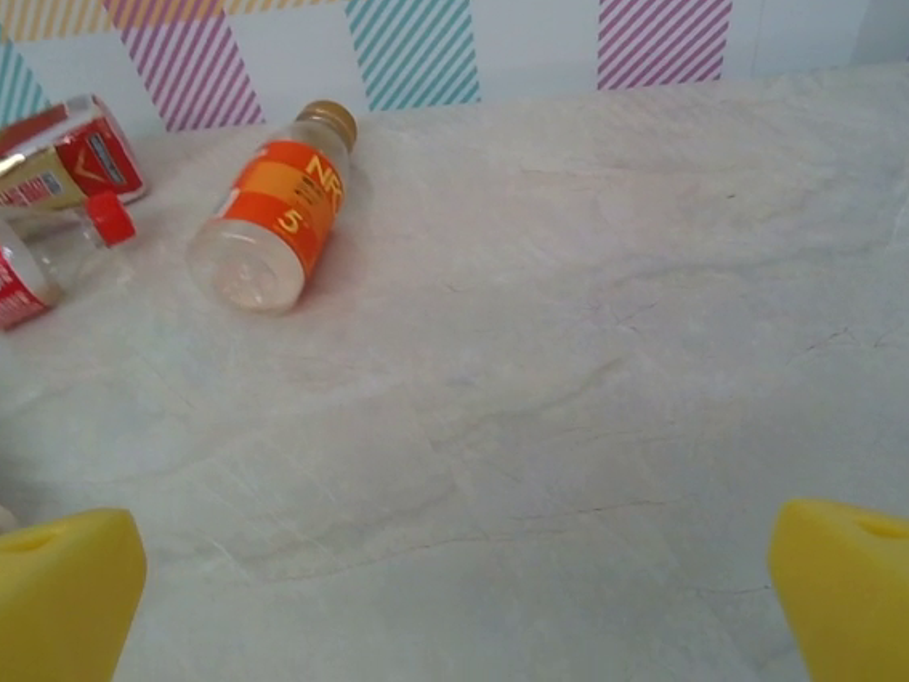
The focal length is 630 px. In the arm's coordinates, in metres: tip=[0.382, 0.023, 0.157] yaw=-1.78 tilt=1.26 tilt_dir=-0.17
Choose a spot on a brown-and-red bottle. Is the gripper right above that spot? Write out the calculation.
Brown-and-red bottle: pixel (34, 161)
Spot straight below the gripper: below the picture
Gap right in the picture ~ -0.269 m
Gap up in the picture ~ 0.295 m
Picture right, in the arm's axes = (cos(yaw), sin(yaw)) = (cos(-1.78), sin(-1.78)) = (-0.208, -0.978)
Picture up, in the arm's axes = (-sin(yaw), cos(yaw)) = (0.978, -0.208)
Move = gap right * picture right + gap up * picture up = -0.269 * (-0.208, -0.978) + 0.295 * (0.978, -0.208) = (0.344, 0.202) m
Goal = tip + move = (0.382, 0.023) + (0.344, 0.202) = (0.726, 0.225) m
Distance to move = sqrt(0.344**2 + 0.202**2) = 0.399 m
Lined up (within 0.02 m)? 0.399 >= 0.02, so no
